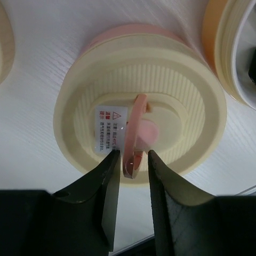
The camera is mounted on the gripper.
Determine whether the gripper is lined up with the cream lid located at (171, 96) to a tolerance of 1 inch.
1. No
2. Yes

1

